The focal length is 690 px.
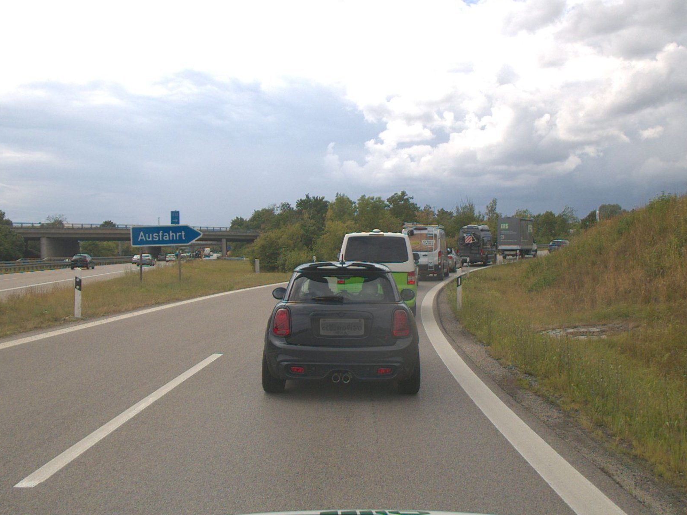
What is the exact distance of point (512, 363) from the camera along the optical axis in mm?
10131

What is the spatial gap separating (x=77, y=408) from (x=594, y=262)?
1980 cm

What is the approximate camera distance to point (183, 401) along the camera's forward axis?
718 cm

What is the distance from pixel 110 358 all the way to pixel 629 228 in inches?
762

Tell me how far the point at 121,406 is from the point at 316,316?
2.16 metres

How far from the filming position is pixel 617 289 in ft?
53.1

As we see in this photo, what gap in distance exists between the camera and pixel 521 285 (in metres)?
29.9

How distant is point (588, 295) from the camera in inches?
709

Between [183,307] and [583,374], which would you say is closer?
[583,374]

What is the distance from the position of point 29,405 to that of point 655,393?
663cm

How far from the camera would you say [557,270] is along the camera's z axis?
26.5 m

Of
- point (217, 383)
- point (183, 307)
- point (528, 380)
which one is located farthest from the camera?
point (183, 307)

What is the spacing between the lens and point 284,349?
732cm

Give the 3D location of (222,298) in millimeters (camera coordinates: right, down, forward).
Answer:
(-3815, 1237, 21799)

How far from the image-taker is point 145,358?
10.1m

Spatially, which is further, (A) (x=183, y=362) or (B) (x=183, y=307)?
(B) (x=183, y=307)

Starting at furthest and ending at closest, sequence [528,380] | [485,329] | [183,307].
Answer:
[183,307] > [485,329] > [528,380]

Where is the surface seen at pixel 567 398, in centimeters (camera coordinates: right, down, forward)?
(243, 146, 755)

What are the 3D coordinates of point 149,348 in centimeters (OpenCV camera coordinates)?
(-309, 138, 1100)

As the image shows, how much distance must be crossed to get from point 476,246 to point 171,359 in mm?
42622

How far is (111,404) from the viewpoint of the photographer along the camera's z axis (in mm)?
7108

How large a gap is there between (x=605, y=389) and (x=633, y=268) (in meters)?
11.8

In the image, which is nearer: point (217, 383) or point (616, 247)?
point (217, 383)
